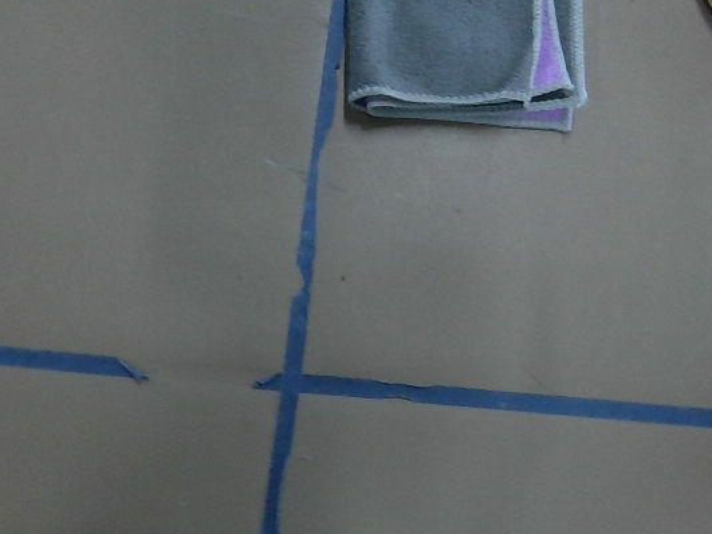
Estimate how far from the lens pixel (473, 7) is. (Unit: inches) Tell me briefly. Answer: 13.7 inches from the camera.
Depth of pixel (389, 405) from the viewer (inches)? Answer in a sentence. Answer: The camera is 12.8 inches from pixel (389, 405).
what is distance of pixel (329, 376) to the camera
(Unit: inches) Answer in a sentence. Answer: It's roughly 12.9 inches from the lens.
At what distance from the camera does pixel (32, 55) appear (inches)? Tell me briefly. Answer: 13.9 inches, roughly.
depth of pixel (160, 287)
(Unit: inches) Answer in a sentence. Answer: The depth is 13.2 inches.
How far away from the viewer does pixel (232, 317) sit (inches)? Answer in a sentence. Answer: It's about 13.1 inches away.
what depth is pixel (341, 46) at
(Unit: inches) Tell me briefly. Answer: 14.1 inches, roughly.
